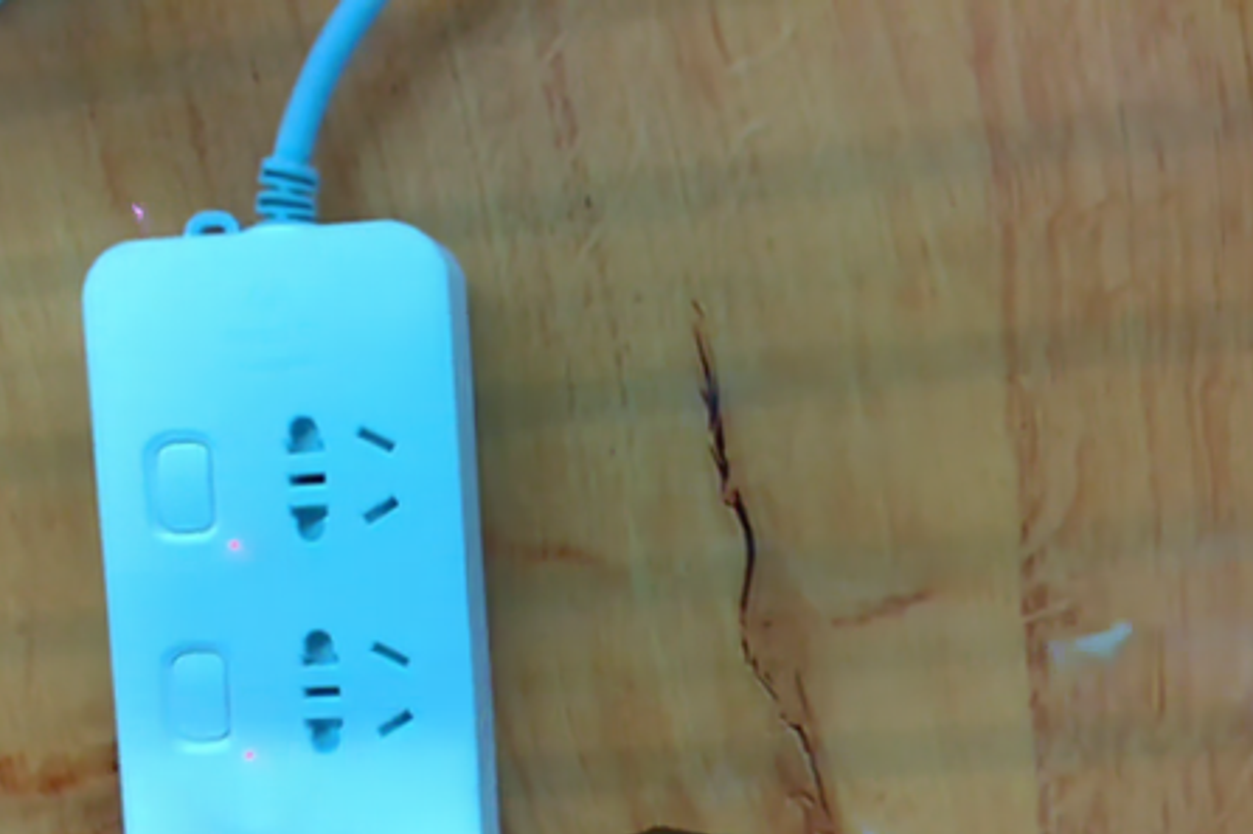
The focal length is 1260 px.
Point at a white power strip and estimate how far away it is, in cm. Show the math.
Position in the image: (279, 332)
Edges: (105, 560), (478, 538)
Apparent size = sqrt((478 - 105)^2 + (560 - 538)^2) = 374 px
True size ≈ 7.5 cm
Distance = focal length * true size / apparent size = 1260 * 7.5 / 374 = 25.3 cm
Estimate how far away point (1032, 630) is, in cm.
26.1
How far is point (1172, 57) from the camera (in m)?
0.25
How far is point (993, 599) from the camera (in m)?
0.26
